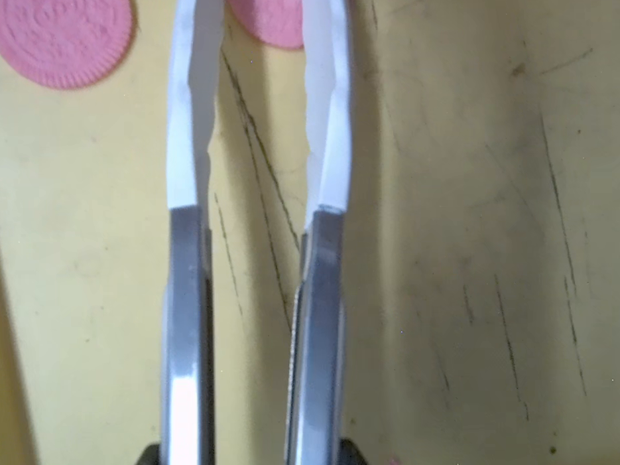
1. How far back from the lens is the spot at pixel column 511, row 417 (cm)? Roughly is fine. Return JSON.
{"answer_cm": 19}
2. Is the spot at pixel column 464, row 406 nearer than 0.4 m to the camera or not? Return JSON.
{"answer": true}
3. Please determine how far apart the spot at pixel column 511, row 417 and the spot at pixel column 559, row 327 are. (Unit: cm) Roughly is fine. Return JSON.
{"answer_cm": 4}
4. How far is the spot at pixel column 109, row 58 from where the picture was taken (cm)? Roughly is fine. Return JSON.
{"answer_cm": 13}
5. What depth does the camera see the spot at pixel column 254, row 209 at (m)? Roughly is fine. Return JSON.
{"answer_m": 0.15}
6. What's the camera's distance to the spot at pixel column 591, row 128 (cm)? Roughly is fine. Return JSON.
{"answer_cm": 19}
